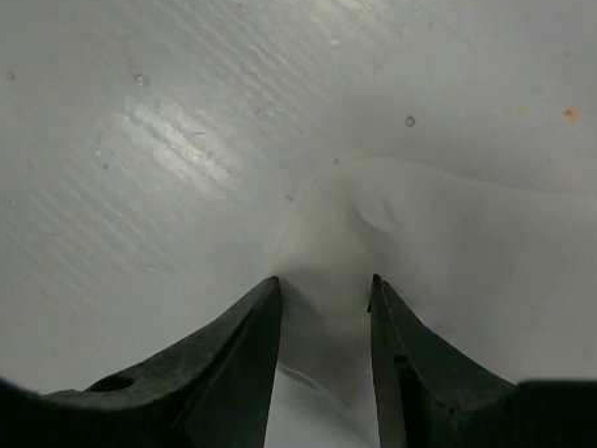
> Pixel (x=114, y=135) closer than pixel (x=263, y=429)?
nope
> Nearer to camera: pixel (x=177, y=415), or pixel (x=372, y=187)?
pixel (x=177, y=415)
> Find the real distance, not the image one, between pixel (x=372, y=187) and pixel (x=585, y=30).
68 mm
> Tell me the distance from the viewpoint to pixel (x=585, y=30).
125 mm
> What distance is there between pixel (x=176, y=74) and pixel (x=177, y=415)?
101 mm
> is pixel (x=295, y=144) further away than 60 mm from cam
yep
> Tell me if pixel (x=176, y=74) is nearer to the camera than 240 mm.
yep
